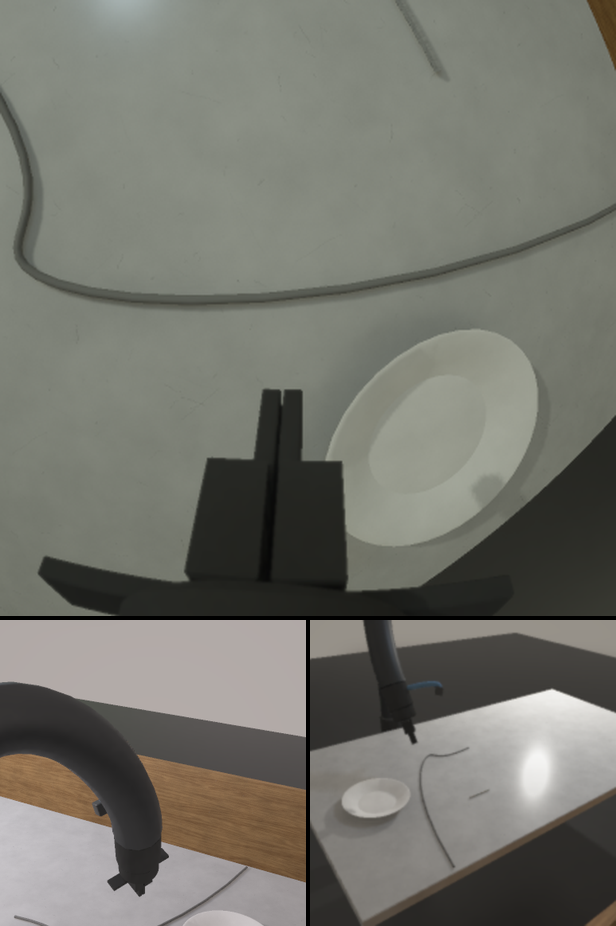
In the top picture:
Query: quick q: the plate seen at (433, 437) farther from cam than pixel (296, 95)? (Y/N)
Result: Y
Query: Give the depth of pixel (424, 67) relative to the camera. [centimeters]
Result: 23.9
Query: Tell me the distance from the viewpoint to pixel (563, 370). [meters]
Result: 0.338
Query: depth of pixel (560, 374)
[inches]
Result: 13.3
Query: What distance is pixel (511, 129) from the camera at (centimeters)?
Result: 26.6
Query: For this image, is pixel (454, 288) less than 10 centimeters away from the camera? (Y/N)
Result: N
